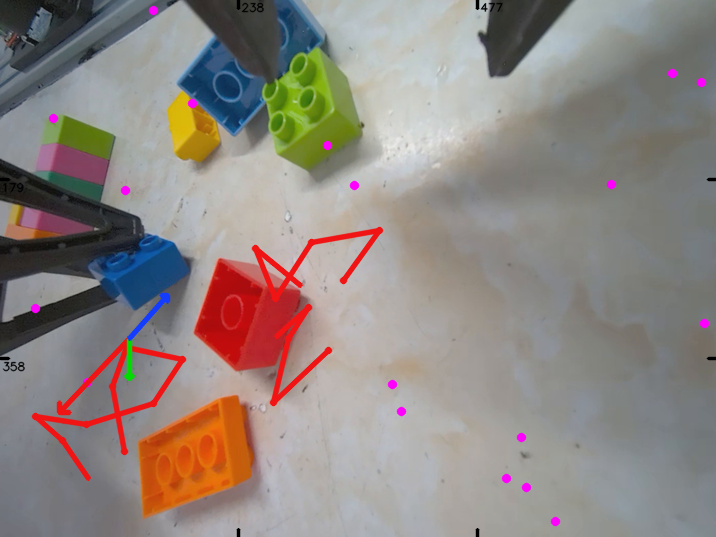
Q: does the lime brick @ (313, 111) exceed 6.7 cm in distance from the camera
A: Yes
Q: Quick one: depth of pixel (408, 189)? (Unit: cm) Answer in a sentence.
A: Pixel (408, 189) sits about 12.7 cm away.
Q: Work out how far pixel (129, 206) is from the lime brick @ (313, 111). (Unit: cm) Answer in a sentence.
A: The distance is about 18.0 cm.
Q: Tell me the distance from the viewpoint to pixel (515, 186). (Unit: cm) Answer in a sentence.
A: The camera is 10.5 cm from pixel (515, 186).
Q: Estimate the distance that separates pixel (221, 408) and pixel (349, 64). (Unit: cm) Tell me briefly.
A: Close to 14.6 cm.
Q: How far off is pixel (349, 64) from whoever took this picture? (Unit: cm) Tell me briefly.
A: Close to 15.2 cm.
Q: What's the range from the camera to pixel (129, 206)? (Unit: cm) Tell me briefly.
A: 24.8 cm from the camera.
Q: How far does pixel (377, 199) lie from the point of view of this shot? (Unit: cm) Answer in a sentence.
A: It's roughly 13.4 cm from the lens.
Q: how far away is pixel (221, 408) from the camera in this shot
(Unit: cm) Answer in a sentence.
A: I'd estimate 14.7 cm.
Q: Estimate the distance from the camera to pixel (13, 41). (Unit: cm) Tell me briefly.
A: Maybe 41.3 cm.
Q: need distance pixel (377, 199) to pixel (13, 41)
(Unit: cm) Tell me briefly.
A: Just about 52.1 cm.
